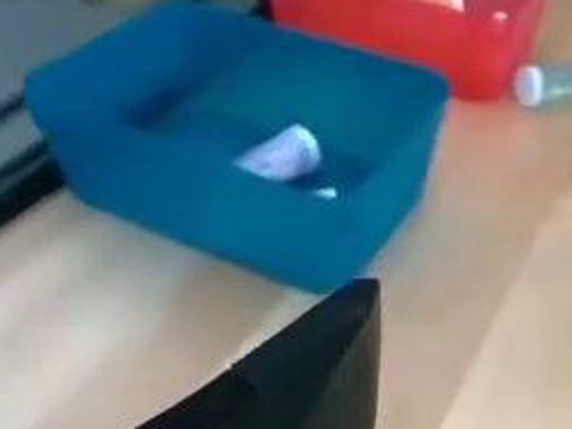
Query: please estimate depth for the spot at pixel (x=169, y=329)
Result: approx. 34.6 centimeters
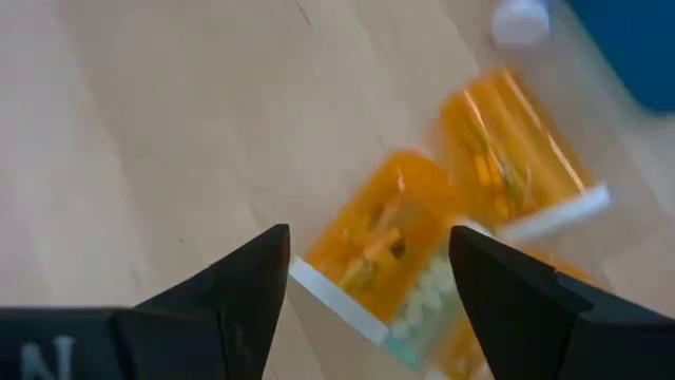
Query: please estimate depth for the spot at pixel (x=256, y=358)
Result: approx. 8.3 centimeters
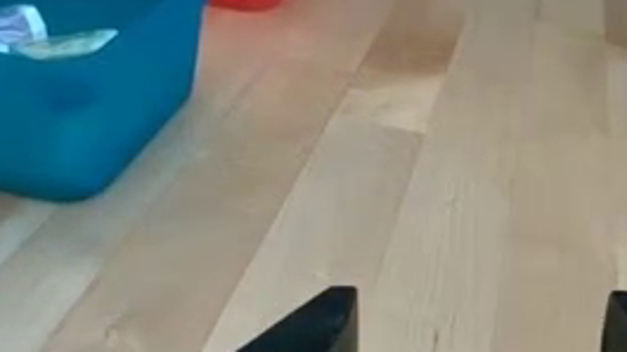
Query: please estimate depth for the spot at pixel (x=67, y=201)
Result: approx. 31.7 centimeters
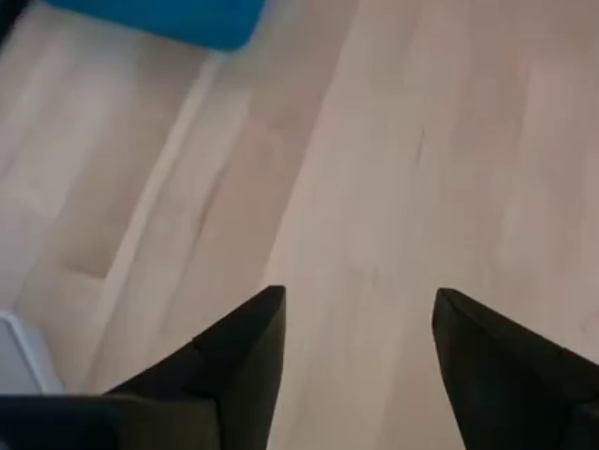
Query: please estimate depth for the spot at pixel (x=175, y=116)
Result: approx. 32.8 centimeters
